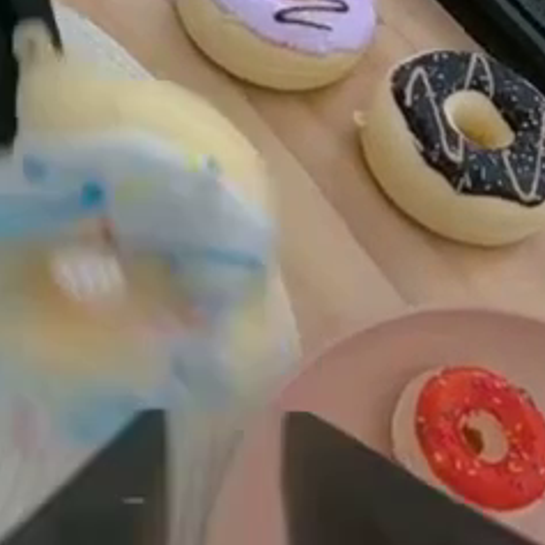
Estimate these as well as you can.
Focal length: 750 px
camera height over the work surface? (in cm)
It's 21 cm up.
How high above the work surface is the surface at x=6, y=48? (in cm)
Its height is 11 cm.
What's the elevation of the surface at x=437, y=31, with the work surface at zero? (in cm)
Its height is 0 cm.
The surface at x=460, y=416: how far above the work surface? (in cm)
It's 2 cm up.
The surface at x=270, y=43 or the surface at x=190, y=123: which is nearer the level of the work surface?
The surface at x=270, y=43 is lower.
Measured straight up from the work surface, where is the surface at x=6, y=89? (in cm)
It's 11 cm up.
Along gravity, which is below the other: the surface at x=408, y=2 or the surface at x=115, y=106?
It's the surface at x=408, y=2.
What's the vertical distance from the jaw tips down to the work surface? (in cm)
The drop is 11 cm.
